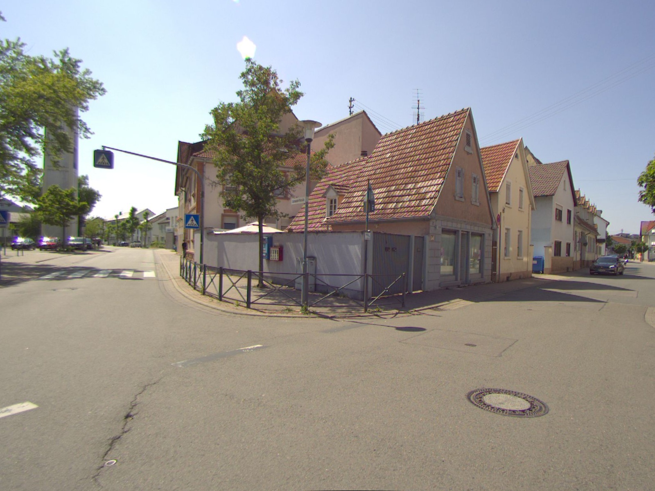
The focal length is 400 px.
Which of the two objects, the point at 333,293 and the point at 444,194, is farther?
the point at 444,194

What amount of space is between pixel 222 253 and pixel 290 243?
22.5 ft

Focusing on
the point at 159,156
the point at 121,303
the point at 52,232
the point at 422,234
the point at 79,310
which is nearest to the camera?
the point at 79,310

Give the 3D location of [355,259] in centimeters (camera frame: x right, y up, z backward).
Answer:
(84, -39, -1199)

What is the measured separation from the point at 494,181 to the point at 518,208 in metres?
4.55

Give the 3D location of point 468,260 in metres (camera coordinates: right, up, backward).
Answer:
(6.84, -0.69, -19.12)

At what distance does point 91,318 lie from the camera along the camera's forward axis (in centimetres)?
862

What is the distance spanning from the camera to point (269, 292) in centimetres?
1265

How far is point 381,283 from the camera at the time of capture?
12.9 meters

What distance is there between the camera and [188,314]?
30.2 ft

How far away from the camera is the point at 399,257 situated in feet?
45.0

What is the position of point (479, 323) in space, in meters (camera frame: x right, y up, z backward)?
(3.22, -1.58, -8.28)

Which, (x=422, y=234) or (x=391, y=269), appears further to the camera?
(x=422, y=234)

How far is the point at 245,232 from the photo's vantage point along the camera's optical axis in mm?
18467

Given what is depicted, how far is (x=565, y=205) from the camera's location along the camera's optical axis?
34.7 m

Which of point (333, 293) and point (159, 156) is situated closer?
point (333, 293)

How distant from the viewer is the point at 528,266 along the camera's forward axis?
2555 cm

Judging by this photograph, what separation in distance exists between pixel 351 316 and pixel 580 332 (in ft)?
16.1

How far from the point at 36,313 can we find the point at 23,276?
10.3 meters

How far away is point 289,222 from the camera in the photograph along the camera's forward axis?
25.1 m

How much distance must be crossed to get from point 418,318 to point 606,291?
11.5 meters

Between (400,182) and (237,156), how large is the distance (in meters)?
7.08

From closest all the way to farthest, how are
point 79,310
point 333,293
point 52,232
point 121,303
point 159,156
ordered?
point 79,310 < point 121,303 < point 333,293 < point 159,156 < point 52,232
